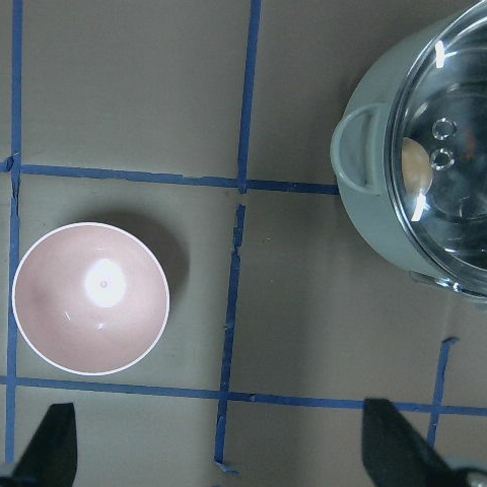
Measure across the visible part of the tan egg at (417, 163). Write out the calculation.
Actual size ≈ 4.6 cm
Edge pixels: (417, 142), (417, 194)
Size in pixels = 194 - 142 = 52 px
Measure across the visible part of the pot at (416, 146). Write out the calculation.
Actual size ≈ 21.2 cm
Edge pixels: (415, 33), (415, 280)
Size in pixels = 280 - 33 = 247 px
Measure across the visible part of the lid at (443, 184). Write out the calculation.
Actual size ≈ 18.2 cm
Edge pixels: (443, 31), (443, 272)
Size in pixels = 272 - 31 = 241 px
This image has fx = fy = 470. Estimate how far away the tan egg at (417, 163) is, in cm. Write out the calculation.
Depth = focal length * actual size / size in pixels = 470 * 4.6 / 52 = 41.6 cm
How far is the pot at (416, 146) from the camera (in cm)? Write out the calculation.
Depth = focal length * actual size / size in pixels = 470 * 21.2 / 247 = 40.3 cm
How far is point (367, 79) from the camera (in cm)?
42.6
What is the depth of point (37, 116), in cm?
48.7
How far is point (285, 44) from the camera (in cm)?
47.4
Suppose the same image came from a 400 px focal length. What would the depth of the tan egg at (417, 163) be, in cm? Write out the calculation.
Depth = focal length * actual size / size in pixels = 400 * 4.6 / 52 = 35.4 cm
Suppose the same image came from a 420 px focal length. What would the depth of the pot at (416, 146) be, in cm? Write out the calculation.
Depth = focal length * actual size / size in pixels = 420 * 21.2 / 247 = 36.0 cm
